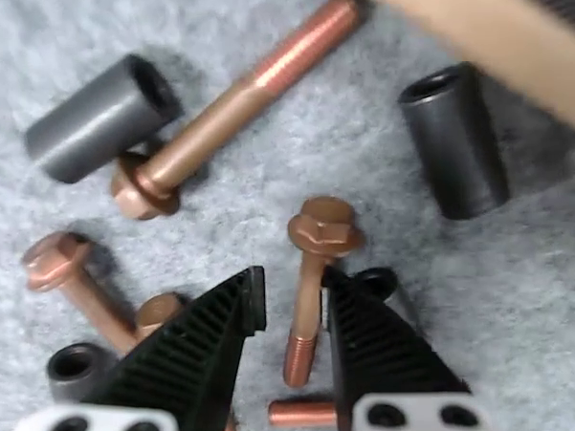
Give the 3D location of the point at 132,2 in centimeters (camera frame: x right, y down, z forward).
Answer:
(-3.4, -4.7, 9.5)

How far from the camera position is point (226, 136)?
0.104 metres

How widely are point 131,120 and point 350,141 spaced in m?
0.053

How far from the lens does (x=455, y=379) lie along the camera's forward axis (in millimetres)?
85

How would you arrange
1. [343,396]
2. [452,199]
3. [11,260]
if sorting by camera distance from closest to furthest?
[343,396], [452,199], [11,260]

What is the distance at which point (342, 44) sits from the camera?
99 mm

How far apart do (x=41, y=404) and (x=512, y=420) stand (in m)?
0.179

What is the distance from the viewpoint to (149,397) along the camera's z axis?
82 millimetres

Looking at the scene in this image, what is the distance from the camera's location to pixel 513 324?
0.142 m

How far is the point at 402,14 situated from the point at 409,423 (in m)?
0.080

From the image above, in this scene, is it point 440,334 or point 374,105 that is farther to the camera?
point 440,334

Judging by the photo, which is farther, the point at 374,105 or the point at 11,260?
the point at 11,260

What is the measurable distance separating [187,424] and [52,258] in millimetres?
69

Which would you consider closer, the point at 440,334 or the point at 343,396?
the point at 343,396

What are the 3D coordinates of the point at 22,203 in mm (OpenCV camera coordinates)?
(-73, -3, 120)

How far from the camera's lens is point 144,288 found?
0.137 m

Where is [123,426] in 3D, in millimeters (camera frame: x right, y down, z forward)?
(-27, 34, 72)

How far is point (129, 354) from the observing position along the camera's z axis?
0.093 m

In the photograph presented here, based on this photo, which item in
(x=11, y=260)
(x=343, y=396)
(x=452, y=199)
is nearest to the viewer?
(x=343, y=396)

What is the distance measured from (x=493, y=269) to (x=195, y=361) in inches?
3.57

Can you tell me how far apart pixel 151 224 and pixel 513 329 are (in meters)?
0.119

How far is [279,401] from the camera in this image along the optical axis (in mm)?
161

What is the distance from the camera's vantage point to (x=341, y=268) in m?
0.132
